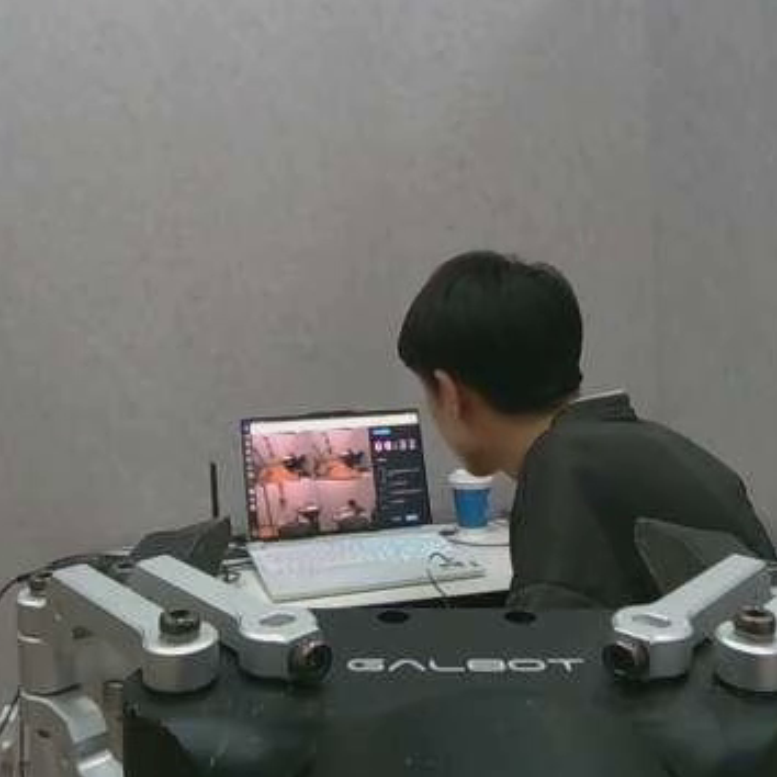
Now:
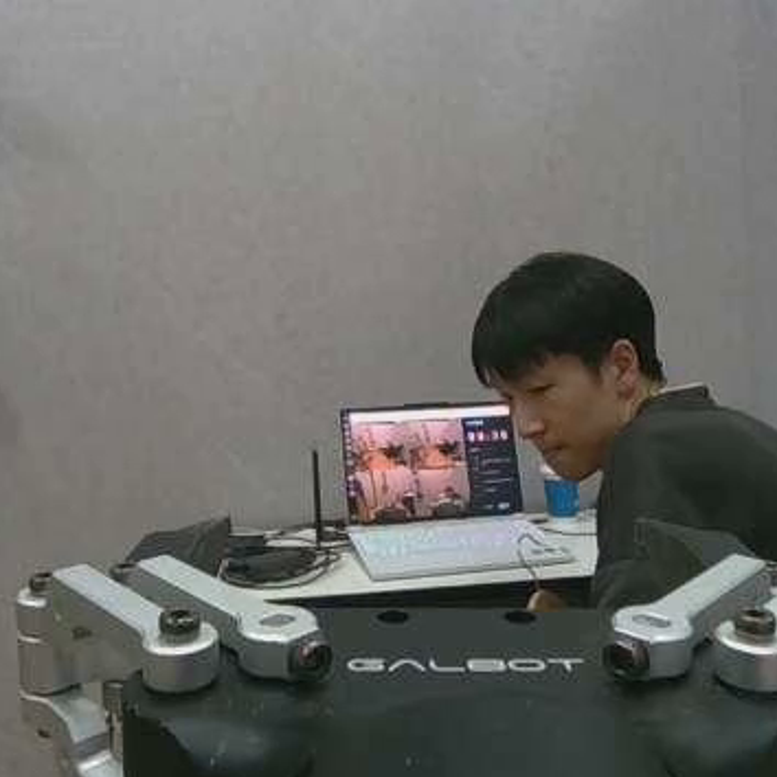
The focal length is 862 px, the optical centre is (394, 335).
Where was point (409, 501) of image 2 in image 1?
[312, 515]
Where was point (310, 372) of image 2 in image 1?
[209, 379]
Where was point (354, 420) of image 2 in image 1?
[255, 430]
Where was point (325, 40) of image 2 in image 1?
[227, 31]
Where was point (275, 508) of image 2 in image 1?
[171, 524]
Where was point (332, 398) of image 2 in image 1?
[232, 407]
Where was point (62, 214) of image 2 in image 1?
out of view
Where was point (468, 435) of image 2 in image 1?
[375, 445]
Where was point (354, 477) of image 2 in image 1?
[255, 490]
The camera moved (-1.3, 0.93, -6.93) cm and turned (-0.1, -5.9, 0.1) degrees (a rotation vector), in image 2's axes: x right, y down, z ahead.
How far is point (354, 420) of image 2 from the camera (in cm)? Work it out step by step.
In image 1: (255, 430)
Lens distortion: small
Without the rotation = (255, 430) rotated by (0.1, 5.9, -0.1) degrees = (345, 428)
Shift in x = 345 - 354 = -9 px, too small to triangulate
Depth by eye ≈ 167.2 cm
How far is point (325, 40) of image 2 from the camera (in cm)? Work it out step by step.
In image 1: (227, 31)
Lens distortion: small
Without the rotation = (227, 31) rotated by (0.1, 5.9, -0.1) degrees = (317, 34)
Shift in x = 317 - 325 = -8 px, too small to triangulate
Depth by eye ≈ 186.6 cm
